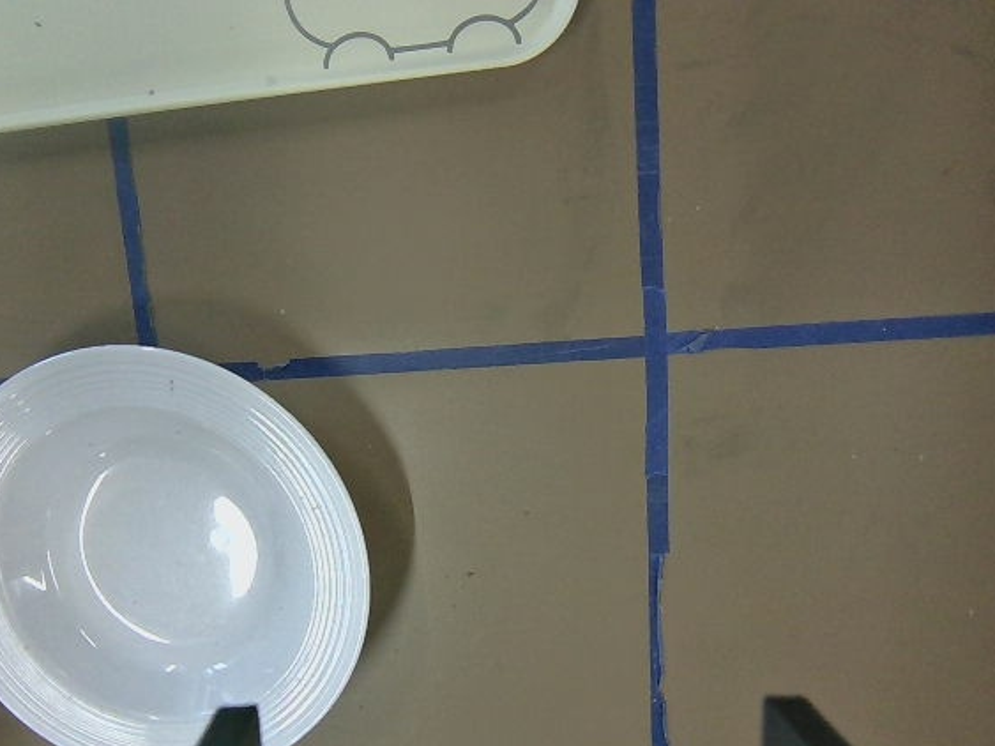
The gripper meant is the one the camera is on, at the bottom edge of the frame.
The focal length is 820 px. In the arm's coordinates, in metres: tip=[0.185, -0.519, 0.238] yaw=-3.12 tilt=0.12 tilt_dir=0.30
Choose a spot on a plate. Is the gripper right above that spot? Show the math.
Plate: at (149, 555)
Spot straight below the gripper: (529, 469)
Offset right in the picture ~ -0.197 m
Offset up in the picture ~ -0.045 m
Picture right, in the arm's axes = (cos(yaw), sin(yaw)) = (cos(-3.12), sin(-3.12)) = (-1.000, -0.022)
Picture up, in the arm's axes = (-sin(yaw), cos(yaw)) = (0.022, -1.000)
Move = offset right * picture right + offset up * picture up = -0.197 * (-1.000, -0.022) + (-0.045) * (0.022, -1.000) = (0.196, 0.049) m
Goal = tip + move = (0.185, -0.519) + (0.196, 0.049) = (0.381, -0.470) m
Length of the move = sqrt(0.196**2 + 0.049**2) = 0.202 m
Lined up (within 0.02 m)? 0.202 >= 0.02, so no
